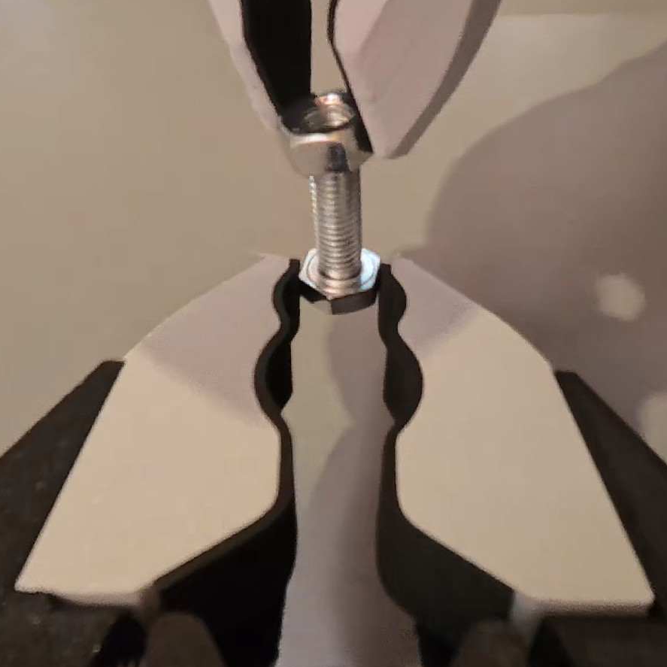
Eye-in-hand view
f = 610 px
The direct distance between the nut near (x=325, y=126) and the bolt near (x=327, y=214) works out to 0.018 m.
The segment joining pixel (x=249, y=178) and pixel (x=27, y=577) has a length of 0.211 m.
The nut near (x=325, y=126) lies at roughly 0.102 m from the camera.
From the viewpoint of this photo, pixel (x=469, y=603) is 0.069 m away.
In this image, the depth of pixel (x=43, y=222) is roughly 0.276 m.
